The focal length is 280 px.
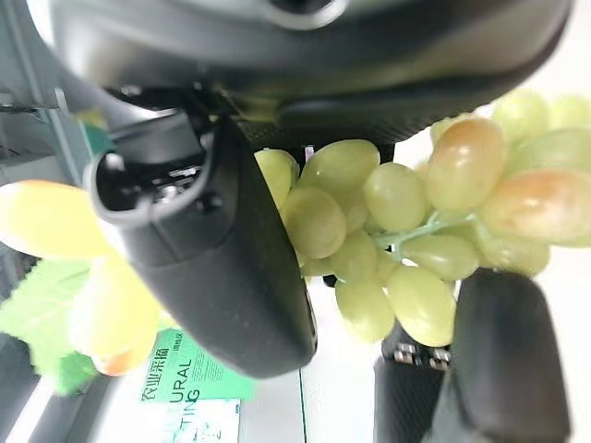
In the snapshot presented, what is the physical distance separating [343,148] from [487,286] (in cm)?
5.9

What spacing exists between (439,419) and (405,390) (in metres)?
0.057

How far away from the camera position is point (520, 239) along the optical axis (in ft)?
0.263

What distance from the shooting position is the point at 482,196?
0.078 meters

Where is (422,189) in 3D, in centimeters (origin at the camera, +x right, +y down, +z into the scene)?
(4.1, -1.3, 9.0)

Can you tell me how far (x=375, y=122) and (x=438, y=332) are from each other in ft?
0.259

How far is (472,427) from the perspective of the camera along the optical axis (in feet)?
0.216

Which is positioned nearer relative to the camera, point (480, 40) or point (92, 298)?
point (480, 40)

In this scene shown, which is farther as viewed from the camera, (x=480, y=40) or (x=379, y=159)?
(x=379, y=159)

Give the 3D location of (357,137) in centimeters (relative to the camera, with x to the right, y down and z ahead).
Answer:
(1.9, -2.8, 8.5)

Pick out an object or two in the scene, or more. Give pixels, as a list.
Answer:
- grapes (373, 210)

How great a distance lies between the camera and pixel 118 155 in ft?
0.180

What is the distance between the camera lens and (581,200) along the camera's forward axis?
6.5 centimetres

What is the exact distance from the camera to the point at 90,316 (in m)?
0.075

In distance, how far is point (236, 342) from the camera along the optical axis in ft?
0.248

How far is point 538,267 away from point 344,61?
8.6 cm

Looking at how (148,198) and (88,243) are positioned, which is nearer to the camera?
(148,198)

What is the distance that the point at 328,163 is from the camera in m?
0.093
